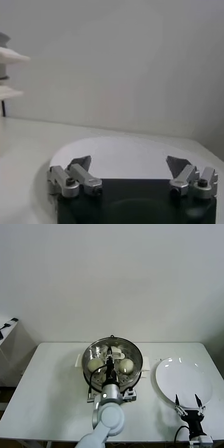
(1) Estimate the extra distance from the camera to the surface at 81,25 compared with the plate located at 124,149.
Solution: 13.9 cm
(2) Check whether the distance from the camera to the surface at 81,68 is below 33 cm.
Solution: no
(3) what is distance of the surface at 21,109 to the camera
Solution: 64.8 cm
